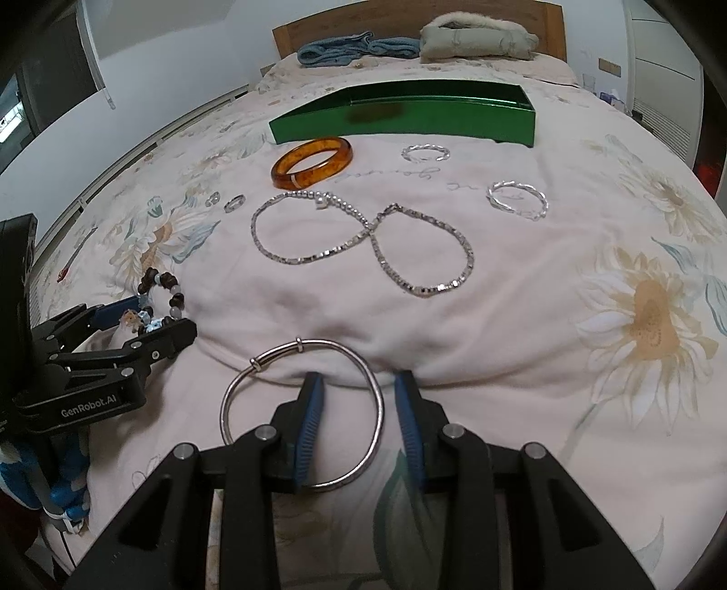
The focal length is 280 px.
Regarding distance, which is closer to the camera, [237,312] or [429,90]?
[237,312]

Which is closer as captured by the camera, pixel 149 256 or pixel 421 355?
pixel 421 355

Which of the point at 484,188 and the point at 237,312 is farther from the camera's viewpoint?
the point at 484,188

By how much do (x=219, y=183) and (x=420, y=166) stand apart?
0.214 meters

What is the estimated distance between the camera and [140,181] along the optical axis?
0.507 metres

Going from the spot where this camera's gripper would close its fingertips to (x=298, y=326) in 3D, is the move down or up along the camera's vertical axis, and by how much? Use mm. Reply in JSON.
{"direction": "up", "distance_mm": 27}

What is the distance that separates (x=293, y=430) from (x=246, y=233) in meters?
0.138

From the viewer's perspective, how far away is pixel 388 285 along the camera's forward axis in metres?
0.121

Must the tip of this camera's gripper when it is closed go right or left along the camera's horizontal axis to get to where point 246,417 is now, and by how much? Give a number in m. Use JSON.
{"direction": "left", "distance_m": 0.047}

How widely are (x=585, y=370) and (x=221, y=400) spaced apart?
0.146m

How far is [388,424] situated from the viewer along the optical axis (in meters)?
0.089

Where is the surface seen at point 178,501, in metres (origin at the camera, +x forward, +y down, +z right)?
(0.043, 0.047, -0.043)

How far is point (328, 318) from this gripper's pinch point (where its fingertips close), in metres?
0.036

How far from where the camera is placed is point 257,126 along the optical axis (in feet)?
1.367

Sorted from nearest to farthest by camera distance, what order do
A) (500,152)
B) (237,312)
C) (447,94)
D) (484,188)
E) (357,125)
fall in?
(237,312), (484,188), (500,152), (357,125), (447,94)

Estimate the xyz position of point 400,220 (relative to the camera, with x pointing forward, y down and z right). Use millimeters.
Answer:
(146, -46, 22)

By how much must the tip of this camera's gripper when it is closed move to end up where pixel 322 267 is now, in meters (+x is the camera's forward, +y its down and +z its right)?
(0.008, -0.056, -0.020)

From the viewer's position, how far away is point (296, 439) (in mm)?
75

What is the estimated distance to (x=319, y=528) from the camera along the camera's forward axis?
7.0 cm

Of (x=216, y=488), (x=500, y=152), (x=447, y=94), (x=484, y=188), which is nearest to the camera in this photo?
(x=216, y=488)

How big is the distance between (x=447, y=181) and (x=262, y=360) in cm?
15.1

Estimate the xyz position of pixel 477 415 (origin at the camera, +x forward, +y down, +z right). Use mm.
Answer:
(80, 36, 38)

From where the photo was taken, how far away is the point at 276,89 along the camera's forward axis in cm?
111.0

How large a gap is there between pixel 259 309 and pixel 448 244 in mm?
96

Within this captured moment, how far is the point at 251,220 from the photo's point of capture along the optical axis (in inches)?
7.03

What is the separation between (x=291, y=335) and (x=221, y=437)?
0.178ft

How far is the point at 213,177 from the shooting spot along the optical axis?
275mm
